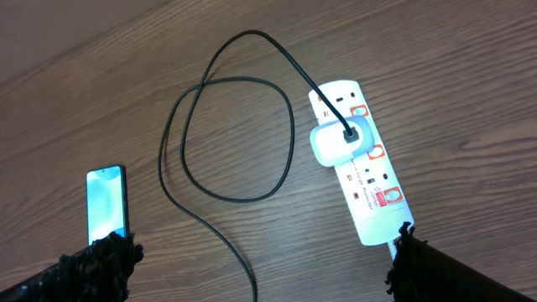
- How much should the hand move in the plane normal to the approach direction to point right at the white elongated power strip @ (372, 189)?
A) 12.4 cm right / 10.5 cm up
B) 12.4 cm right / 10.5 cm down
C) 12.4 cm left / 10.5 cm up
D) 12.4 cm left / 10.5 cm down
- B
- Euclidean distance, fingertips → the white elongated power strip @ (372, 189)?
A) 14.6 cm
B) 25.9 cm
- B
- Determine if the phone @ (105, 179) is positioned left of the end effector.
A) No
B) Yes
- B
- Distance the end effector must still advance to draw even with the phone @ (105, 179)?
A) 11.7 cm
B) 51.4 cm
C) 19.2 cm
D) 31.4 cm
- D
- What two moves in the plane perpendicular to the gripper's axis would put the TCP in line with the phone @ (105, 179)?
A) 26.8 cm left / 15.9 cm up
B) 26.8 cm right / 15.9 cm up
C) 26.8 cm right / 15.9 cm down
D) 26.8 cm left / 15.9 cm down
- D
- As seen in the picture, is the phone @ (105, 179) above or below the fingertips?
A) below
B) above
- B
